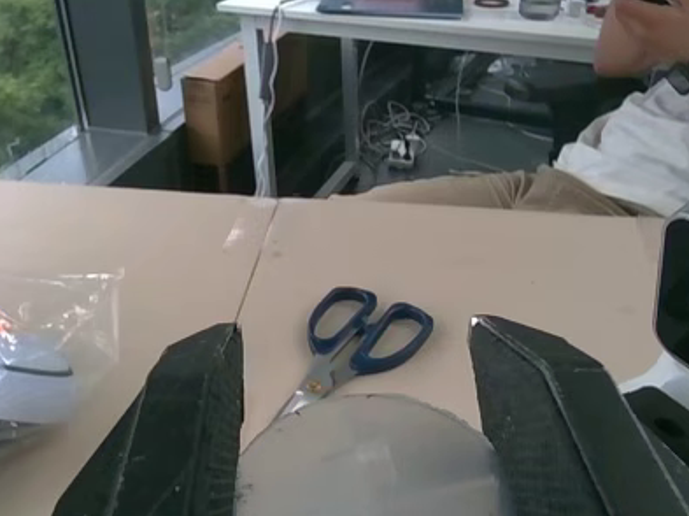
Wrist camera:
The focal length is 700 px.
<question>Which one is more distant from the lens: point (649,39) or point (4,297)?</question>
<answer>Point (649,39)</answer>
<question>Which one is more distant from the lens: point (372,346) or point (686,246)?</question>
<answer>Point (372,346)</answer>
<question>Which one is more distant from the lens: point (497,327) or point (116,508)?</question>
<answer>Point (497,327)</answer>
